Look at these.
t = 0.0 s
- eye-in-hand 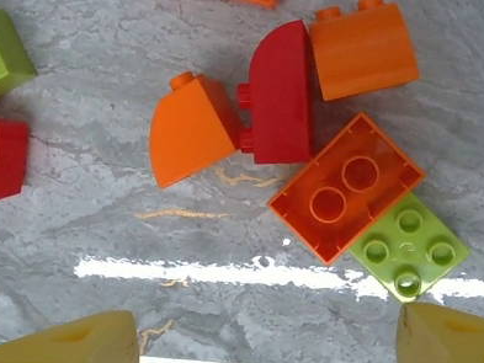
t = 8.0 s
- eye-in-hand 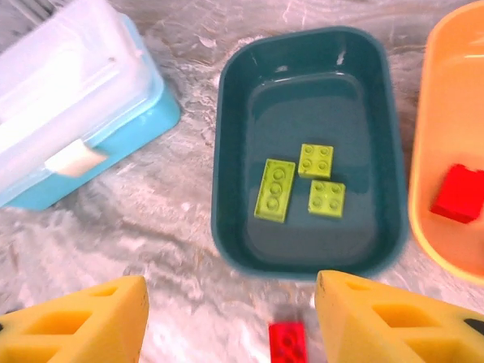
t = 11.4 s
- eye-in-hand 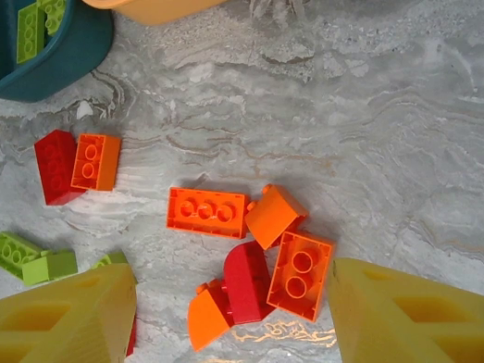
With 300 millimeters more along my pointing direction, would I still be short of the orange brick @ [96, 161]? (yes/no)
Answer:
no
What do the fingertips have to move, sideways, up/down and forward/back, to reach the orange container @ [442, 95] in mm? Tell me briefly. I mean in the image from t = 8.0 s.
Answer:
Move the gripper 217 millimeters right, 3 millimeters up and 249 millimeters forward.
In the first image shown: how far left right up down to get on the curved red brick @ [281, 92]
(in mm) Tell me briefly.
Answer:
The offset is 6 millimeters right and 20 millimeters up.
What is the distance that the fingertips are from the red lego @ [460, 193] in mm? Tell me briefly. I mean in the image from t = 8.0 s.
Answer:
It measures 263 millimeters.
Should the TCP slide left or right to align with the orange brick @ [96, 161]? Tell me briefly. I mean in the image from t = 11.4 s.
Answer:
It's left for the orange brick @ [96, 161].
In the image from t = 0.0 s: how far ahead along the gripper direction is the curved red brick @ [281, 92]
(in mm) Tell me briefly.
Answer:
84 millimeters in the pointing direction.
